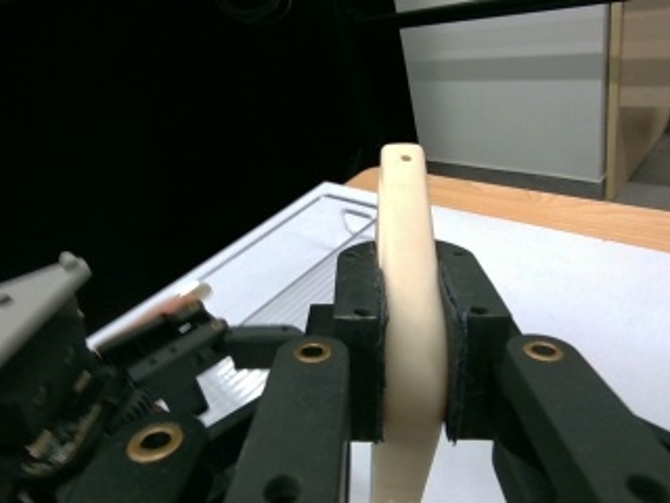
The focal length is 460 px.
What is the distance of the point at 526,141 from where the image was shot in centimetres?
153.9

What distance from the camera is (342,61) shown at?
1.480m

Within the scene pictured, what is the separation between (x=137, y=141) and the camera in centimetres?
118.5

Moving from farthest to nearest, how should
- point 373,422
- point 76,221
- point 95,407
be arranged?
point 76,221
point 95,407
point 373,422

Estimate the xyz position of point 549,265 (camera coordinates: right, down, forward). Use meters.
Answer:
(0.197, 0.012, 0.405)

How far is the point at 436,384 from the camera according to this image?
0.081m

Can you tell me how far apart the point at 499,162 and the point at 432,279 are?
171.1cm

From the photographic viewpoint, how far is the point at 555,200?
517 millimetres

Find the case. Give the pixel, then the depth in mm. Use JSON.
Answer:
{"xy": [409, 315], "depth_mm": 88}

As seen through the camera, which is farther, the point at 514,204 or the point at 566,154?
the point at 566,154

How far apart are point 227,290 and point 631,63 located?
1308 mm

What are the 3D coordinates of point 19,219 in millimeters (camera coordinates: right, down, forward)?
(-712, -74, 1073)

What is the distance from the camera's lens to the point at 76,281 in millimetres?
181

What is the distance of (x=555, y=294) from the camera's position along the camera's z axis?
1.228 feet

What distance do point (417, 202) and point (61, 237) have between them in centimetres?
121.6

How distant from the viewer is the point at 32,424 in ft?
0.562

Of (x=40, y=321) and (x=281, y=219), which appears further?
(x=281, y=219)

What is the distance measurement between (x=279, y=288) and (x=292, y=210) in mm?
178
